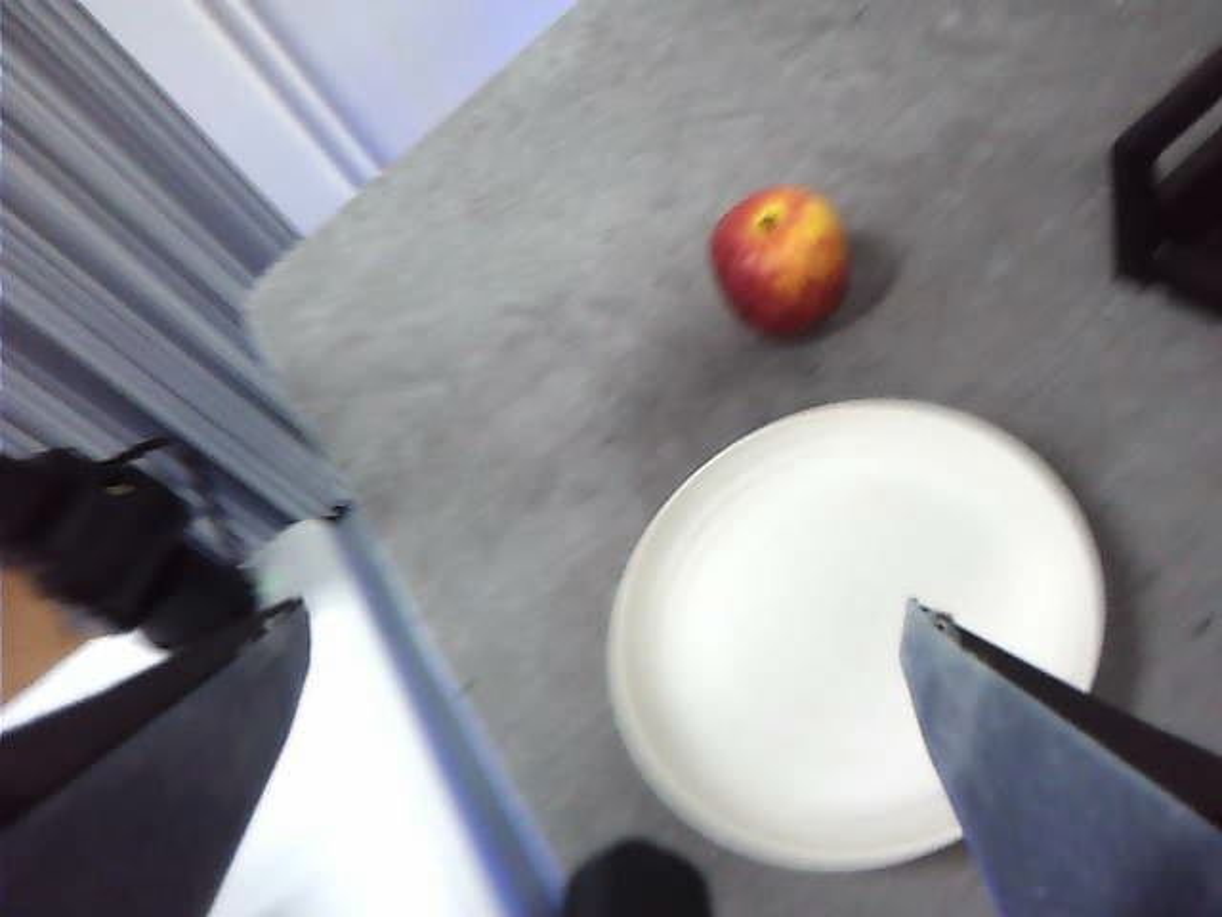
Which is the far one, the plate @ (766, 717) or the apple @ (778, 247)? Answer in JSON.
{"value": "apple"}
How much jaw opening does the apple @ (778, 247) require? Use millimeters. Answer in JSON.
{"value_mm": 67}
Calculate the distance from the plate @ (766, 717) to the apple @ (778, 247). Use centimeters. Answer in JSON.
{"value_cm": 23.1}
